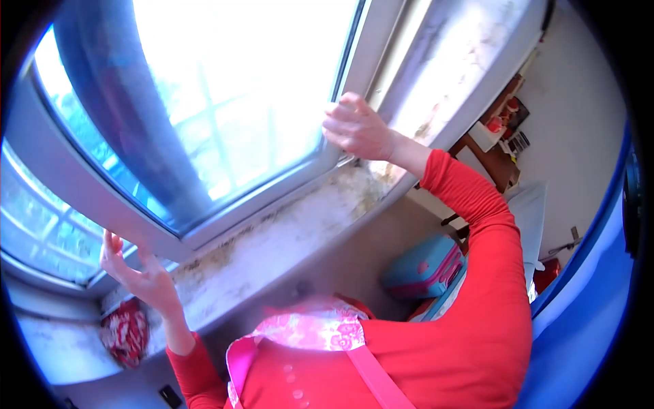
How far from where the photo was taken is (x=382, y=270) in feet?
3.729

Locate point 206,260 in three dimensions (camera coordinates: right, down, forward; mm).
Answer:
(-242, 121, 394)

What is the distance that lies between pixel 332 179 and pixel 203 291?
40.6cm

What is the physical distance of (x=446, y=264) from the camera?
87.7 centimetres

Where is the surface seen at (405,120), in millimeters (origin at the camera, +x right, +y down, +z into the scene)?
(176, -170, 376)

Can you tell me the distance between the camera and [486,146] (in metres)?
1.035

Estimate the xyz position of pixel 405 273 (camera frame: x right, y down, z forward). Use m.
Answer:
(0.465, 0.367, 1.012)

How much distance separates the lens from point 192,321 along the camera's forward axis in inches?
13.09

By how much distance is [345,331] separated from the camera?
23.2 centimetres

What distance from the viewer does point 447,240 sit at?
1061mm

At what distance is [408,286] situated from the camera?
3.238 feet

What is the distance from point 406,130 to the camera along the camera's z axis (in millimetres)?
386

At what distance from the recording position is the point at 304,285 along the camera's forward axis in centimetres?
117.3
